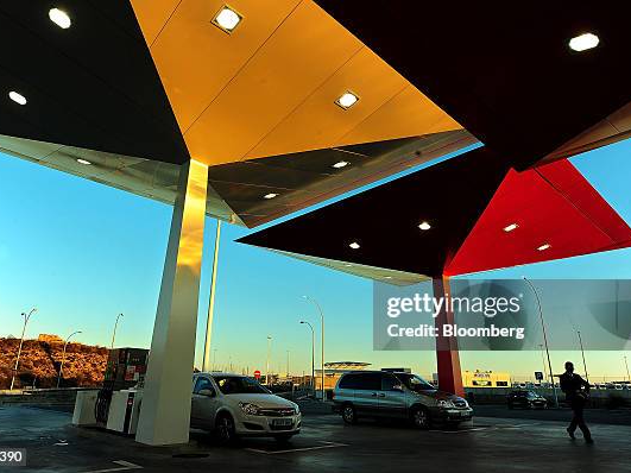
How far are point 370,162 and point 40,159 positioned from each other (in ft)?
31.4

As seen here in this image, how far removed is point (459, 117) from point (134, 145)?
302 inches

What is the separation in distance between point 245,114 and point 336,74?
239cm

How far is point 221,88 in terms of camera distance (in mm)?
8732

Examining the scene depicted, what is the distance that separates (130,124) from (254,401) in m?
6.89

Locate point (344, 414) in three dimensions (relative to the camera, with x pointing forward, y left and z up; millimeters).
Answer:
(15953, -1037, -6494)

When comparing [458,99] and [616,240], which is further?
[616,240]

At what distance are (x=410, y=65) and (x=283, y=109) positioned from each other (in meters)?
3.44

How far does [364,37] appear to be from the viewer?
622 centimetres

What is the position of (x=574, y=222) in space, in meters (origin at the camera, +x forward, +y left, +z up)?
(14.63, -8.60, 0.46)

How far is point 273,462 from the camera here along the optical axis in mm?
7657

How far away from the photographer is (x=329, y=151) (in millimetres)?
10922

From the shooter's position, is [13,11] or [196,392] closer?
[13,11]

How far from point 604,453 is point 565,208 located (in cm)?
720

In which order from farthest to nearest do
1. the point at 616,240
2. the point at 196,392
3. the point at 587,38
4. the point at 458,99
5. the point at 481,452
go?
1. the point at 616,240
2. the point at 196,392
3. the point at 481,452
4. the point at 458,99
5. the point at 587,38

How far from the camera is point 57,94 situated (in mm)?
8889

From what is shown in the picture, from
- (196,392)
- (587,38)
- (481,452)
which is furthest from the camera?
(196,392)

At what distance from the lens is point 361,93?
876 centimetres

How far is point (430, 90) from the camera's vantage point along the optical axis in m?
7.25

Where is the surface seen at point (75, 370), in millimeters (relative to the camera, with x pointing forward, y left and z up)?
(61396, 34191, -19016)

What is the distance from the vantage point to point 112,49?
750cm

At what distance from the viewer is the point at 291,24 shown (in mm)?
7177

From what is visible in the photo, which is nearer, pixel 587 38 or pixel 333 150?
pixel 587 38
